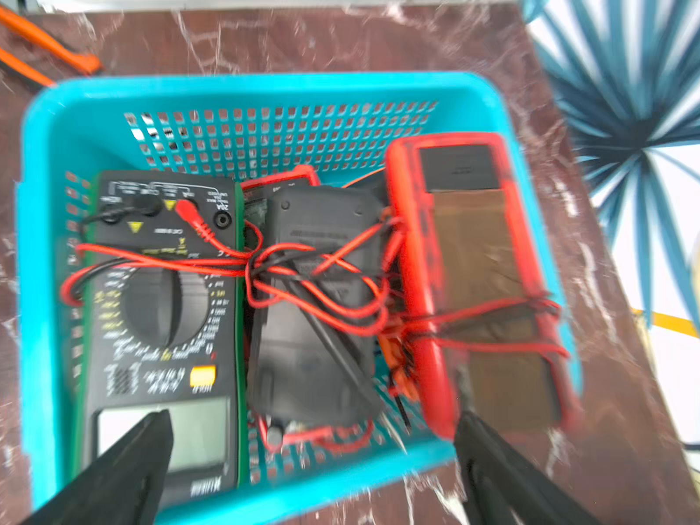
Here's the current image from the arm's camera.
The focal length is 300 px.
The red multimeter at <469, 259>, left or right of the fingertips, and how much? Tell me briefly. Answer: 4.0 inches to the right or so.
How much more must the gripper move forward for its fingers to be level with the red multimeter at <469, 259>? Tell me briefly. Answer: Roughly 4.2 inches.
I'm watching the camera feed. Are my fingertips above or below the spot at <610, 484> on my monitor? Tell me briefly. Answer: In the shot, the fingertips are above the spot at <610, 484>.
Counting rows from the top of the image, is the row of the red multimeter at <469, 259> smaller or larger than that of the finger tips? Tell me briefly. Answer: The row number is smaller for the red multimeter at <469, 259>.
